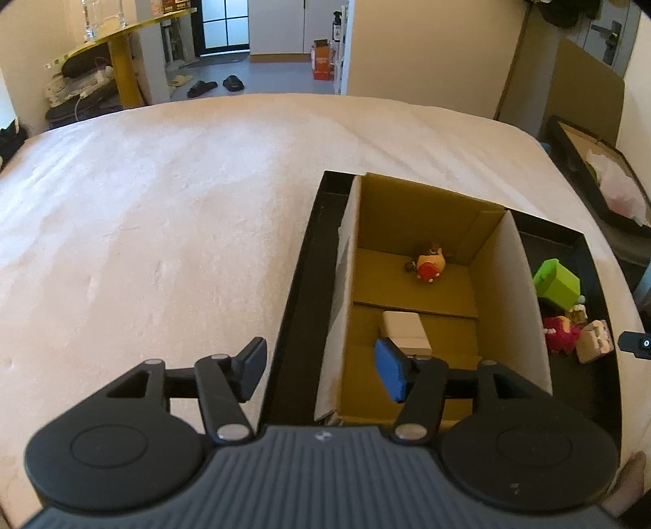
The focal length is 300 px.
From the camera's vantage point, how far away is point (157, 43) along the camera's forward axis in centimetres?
122.9

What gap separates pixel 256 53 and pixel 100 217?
2678mm

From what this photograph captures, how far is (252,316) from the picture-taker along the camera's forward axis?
282mm

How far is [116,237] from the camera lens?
0.341 m

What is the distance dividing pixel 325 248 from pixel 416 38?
4.993 ft

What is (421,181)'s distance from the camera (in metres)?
0.446

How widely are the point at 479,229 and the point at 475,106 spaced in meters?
1.691

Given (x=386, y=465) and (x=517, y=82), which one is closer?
(x=386, y=465)

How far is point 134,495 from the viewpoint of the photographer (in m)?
0.035

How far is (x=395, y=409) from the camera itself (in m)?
0.231

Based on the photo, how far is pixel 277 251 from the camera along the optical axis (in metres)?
0.331

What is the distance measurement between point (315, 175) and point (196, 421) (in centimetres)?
35.4

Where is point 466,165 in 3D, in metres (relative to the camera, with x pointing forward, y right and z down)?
(0.487, 0.266, -0.193)

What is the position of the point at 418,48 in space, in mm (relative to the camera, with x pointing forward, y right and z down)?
(1214, 505, -1166)

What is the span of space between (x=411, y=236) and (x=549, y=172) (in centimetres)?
50.0

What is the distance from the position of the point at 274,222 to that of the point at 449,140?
421mm

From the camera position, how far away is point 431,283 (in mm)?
305

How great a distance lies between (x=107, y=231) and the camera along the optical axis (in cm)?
34.8

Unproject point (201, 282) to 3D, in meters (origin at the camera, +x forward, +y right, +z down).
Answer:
(0.303, -0.128, 0.013)

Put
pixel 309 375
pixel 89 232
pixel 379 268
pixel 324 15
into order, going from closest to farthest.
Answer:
pixel 309 375
pixel 379 268
pixel 89 232
pixel 324 15

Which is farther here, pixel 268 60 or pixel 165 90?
pixel 268 60

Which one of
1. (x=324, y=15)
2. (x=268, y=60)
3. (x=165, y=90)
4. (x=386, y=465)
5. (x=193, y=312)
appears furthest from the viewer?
(x=268, y=60)

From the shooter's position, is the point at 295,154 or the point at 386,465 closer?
the point at 386,465
